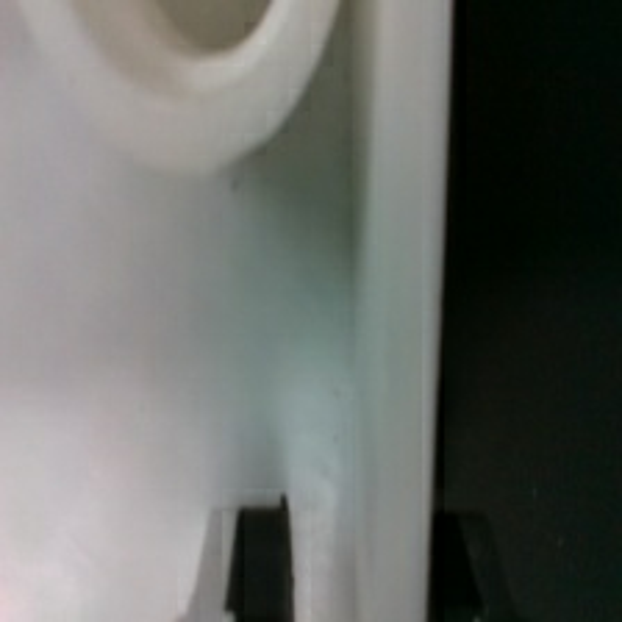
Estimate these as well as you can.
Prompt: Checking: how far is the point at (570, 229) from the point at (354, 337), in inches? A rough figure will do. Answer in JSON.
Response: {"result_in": 2}

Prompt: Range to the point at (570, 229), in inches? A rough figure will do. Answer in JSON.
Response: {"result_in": 3}

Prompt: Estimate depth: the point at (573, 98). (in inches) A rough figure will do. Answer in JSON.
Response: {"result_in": 3}

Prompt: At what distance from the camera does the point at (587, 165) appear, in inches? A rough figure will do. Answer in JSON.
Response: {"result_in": 3}

